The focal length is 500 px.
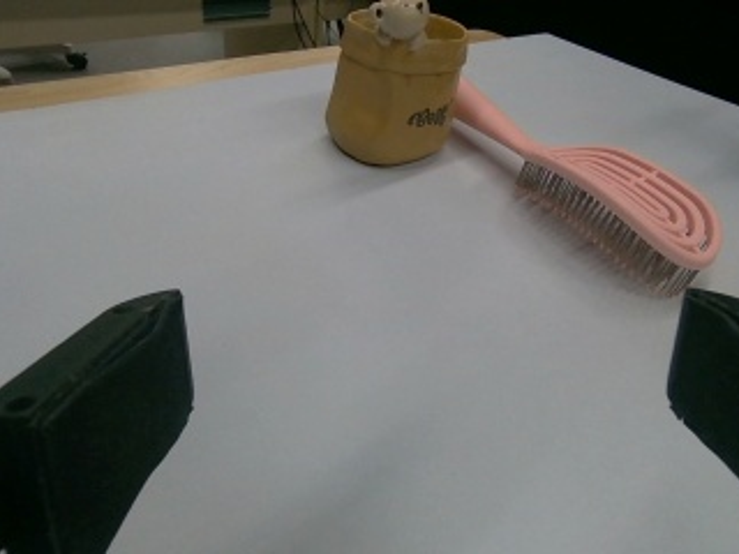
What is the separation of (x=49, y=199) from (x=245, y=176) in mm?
100

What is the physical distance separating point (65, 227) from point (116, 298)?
0.198 feet

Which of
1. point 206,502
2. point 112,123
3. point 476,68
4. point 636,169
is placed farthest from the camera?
point 476,68

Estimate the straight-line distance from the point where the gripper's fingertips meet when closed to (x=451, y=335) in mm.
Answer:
108

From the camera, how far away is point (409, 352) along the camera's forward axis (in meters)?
0.21

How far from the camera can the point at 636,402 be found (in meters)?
0.20

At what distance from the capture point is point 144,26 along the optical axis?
4.336ft

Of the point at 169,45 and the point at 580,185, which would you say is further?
the point at 169,45

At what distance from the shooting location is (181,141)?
1.040 feet

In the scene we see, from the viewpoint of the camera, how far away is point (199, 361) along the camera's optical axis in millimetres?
191

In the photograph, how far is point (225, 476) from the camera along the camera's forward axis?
158mm

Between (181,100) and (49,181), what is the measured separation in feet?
0.42

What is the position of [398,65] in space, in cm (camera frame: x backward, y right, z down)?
(-28.1, 1.6, -11.9)

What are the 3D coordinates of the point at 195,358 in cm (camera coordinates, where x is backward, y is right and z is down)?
(-19.1, -6.6, 3.1)

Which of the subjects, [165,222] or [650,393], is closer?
[650,393]

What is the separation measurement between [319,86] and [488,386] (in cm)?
30.8

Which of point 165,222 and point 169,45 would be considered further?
point 169,45

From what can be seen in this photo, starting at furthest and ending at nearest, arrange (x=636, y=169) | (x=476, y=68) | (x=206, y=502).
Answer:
(x=476, y=68), (x=636, y=169), (x=206, y=502)

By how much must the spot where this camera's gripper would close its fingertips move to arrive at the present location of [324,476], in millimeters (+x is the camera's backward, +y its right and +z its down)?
(-48, -26, 57)

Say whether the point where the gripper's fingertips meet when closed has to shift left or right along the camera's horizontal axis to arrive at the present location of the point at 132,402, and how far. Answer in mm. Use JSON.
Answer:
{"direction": "left", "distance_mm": 45}

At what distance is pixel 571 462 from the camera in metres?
0.18

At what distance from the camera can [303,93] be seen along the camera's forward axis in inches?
15.69

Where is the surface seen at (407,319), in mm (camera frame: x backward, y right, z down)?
(-221, 17, 19)

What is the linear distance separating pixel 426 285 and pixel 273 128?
0.18 metres

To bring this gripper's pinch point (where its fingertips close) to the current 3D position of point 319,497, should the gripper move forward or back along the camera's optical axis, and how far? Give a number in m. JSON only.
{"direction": "forward", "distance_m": 0.043}

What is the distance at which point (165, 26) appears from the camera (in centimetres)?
135.5

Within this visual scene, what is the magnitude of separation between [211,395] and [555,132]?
0.35 meters
